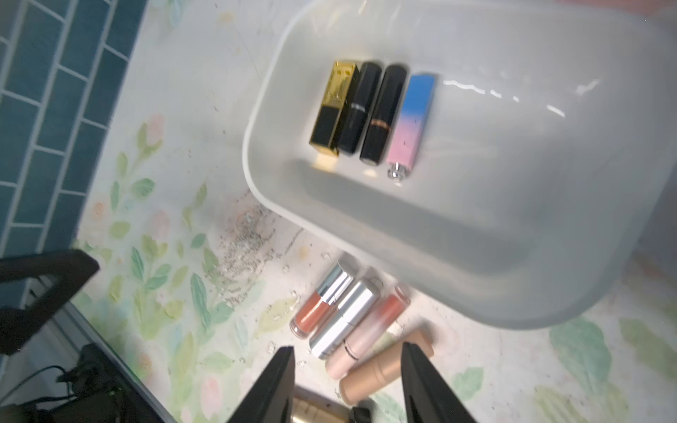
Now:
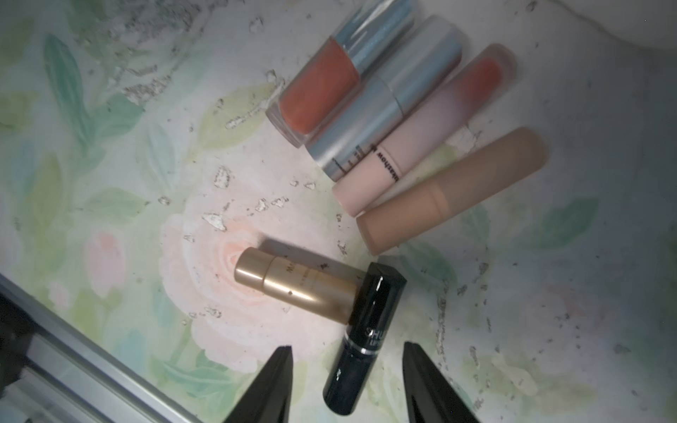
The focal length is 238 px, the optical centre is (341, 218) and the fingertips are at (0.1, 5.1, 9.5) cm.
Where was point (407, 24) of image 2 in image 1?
[349, 282]
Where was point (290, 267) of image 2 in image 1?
[306, 409]
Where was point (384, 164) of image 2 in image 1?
[347, 353]
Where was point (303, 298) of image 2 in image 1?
out of view
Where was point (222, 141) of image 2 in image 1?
[271, 327]
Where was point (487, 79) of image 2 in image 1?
[393, 306]
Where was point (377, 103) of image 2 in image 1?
[338, 322]
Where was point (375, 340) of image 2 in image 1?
out of view
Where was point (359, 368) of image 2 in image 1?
out of view
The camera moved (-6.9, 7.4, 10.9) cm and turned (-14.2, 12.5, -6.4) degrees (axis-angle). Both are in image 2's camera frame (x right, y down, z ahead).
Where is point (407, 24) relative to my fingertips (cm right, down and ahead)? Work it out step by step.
Same point in image 1: (349, 282)
Lens distortion: small, but non-square pixels can throw off triangulation
Depth ≈ 10.1 cm
Right of the camera ≈ 2.8 cm
Down from the camera ≈ -7.7 cm
From the fingertips = (right, down, depth) - fingertips = (2.8, -7.7, 10.1) - (0.1, 5.1, 9.5) = (2.7, -12.8, 0.6) cm
Between the fingers? no
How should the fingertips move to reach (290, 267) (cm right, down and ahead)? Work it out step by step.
Same point in image 1: (306, 409)
Lens distortion: small, but non-square pixels can throw off triangulation
Depth ≈ 12.3 cm
Right of the camera ≈ -2.7 cm
Down from the camera ≈ 2.3 cm
From the fingertips = (right, down, depth) - fingertips = (-2.7, 2.3, 12.3) - (0.1, 5.1, 9.5) = (-2.8, -2.8, 2.8) cm
Between the fingers? no
